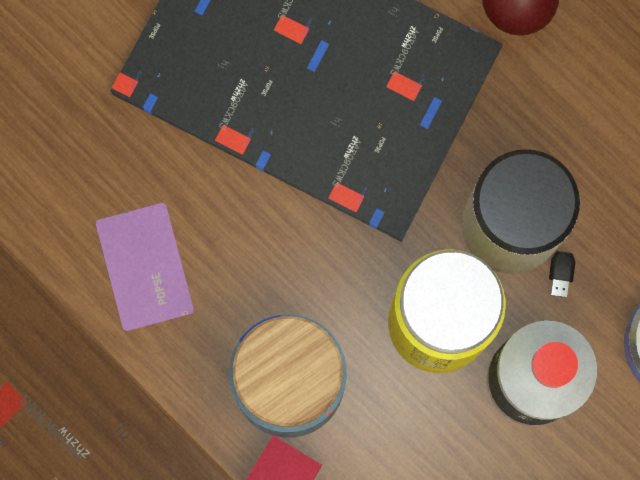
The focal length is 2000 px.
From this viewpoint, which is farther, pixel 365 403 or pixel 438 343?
pixel 365 403

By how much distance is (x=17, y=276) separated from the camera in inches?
92.34

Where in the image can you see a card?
(144,267)

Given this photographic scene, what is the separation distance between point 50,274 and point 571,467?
40.9cm

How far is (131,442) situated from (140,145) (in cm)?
88.0

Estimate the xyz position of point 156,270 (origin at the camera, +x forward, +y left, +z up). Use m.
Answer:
(1.482, 0.121, -0.023)

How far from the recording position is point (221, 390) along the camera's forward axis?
1.470 metres

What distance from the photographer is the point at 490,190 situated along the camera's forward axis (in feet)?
4.534

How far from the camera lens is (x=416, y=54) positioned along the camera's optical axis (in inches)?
58.98

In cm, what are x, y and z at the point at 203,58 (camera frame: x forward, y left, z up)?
(149.6, 8.7, 13.6)

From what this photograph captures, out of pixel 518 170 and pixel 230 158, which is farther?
pixel 230 158

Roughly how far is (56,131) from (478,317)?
1.208 ft

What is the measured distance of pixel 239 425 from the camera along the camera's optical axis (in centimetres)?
146.7

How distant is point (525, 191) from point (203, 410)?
29.0 cm

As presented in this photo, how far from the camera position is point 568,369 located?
4.379 ft

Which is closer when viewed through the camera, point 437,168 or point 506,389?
point 506,389

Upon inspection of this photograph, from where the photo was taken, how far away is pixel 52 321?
2.338m

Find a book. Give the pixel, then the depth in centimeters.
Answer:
[316, 92], 149.3 centimeters

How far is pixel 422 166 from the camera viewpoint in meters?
1.486
